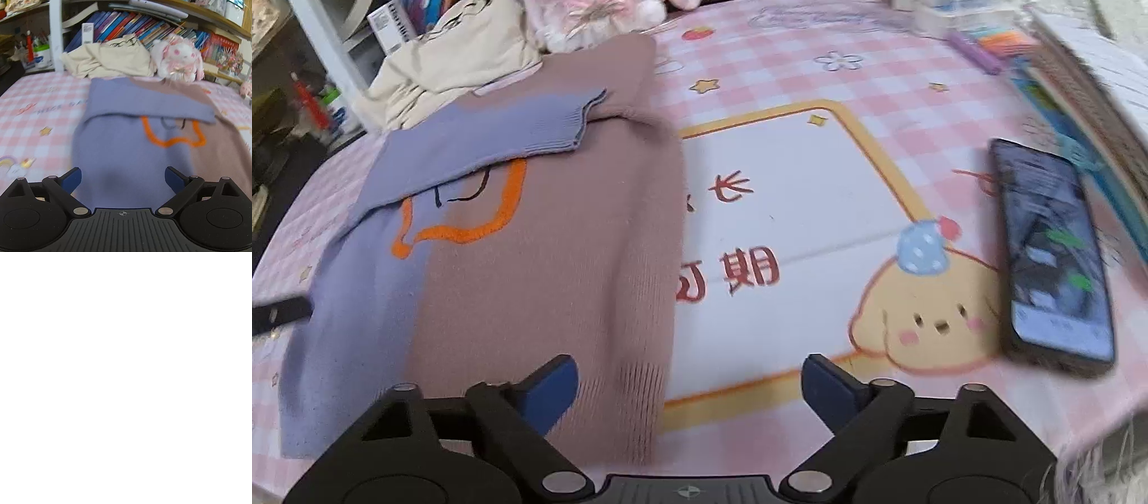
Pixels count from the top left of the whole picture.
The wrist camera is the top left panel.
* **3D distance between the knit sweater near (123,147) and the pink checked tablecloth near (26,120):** 9.2 inches
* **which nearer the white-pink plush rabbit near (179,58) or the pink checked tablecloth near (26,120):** The pink checked tablecloth
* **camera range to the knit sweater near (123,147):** 9.3 inches
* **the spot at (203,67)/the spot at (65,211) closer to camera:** The spot at (65,211)
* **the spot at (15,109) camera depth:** 12.0 inches
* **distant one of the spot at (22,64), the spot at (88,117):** The spot at (22,64)
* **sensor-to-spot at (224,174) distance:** 8.2 inches
